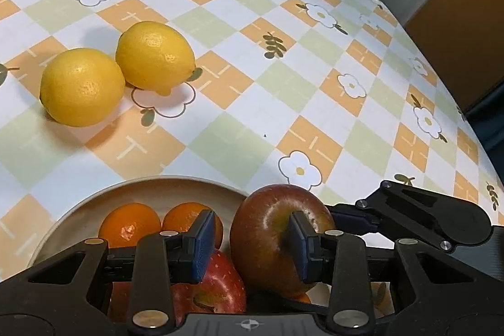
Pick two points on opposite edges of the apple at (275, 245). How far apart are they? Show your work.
Physical size: about 5.5 cm
Endpoints: (259, 289), (297, 186)
Apparent size = sqrt((297 - 259)^2 + (289 - 186)^2) = 110 px
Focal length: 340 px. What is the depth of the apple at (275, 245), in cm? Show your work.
Depth = focal length * physical size / apparent size = 340 * 5.5 / 110 = 17.0 cm
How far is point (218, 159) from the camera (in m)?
0.268
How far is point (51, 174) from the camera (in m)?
0.203
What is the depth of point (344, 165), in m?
0.323
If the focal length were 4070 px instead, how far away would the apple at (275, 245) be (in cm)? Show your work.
Depth = focal length * physical size / apparent size = 4070 * 5.5 / 110 = 203.5 cm
